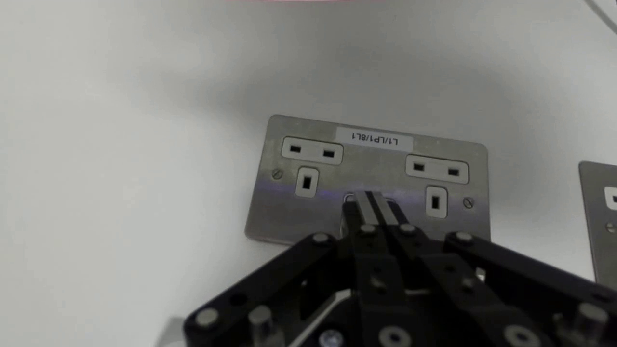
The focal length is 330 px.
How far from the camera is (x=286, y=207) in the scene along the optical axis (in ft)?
0.667

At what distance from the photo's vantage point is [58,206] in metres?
0.205

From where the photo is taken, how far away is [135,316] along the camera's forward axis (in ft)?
0.598

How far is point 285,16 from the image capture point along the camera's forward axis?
260 millimetres

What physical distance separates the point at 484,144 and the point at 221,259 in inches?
7.28

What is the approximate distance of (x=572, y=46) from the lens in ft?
0.817

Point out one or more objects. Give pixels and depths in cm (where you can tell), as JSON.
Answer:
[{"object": "switches", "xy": [349, 198]}, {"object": "socket", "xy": [375, 163], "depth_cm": 21.4}]

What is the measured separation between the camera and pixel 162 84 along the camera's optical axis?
0.237m

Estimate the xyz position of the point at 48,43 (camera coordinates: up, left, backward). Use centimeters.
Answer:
(9.8, 19.2, -25.0)

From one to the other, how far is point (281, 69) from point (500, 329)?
0.695ft

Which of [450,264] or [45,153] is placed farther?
[45,153]

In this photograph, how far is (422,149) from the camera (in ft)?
0.712

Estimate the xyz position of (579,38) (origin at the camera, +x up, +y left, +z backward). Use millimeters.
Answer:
(103, -211, -252)

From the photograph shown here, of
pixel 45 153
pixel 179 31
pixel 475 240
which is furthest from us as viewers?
pixel 179 31

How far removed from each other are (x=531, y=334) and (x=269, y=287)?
63mm

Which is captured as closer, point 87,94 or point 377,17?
point 87,94

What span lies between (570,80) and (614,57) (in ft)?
0.142

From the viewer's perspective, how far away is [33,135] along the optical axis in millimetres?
222
